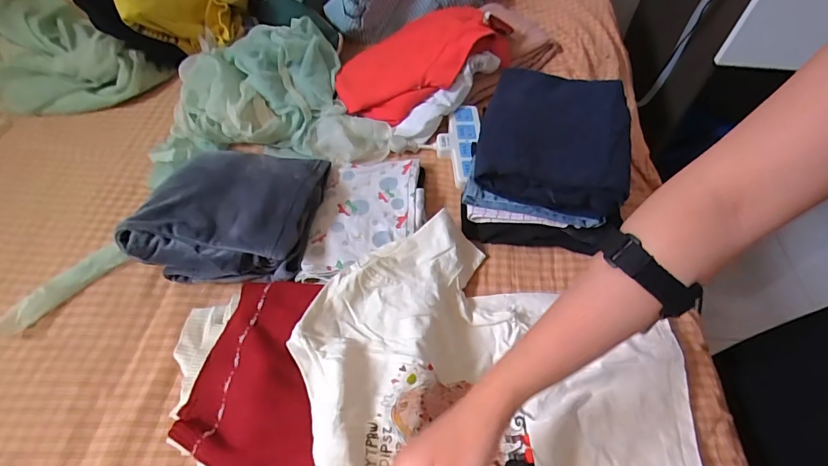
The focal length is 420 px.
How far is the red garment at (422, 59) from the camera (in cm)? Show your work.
Opposite edges: (346, 110), (506, 23)
Physical span ~ 35.4 cm
Span in the image = sqrt((506 - 346)**2 + (110 - 23)**2) = 182 px
Depth = focal length * physical span / span in the image = 420 * 35.4 / 182 = 81.7 cm
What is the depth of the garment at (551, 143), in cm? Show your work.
Opposite edges: (477, 144), (630, 143)
Physical span ~ 23.2 cm
Span in the image = sqrt((630 - 477)**2 + (144 - 143)**2) = 153 px
Depth = focal length * physical span / span in the image = 420 * 23.2 / 153 = 63.7 cm
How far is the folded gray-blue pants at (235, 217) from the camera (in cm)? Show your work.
Opposite edges: (116, 226), (311, 226)
Physical span ~ 28.1 cm
Span in the image = 311 - 116 = 195 px
Depth = focal length * physical span / span in the image = 420 * 28.1 / 195 = 60.5 cm
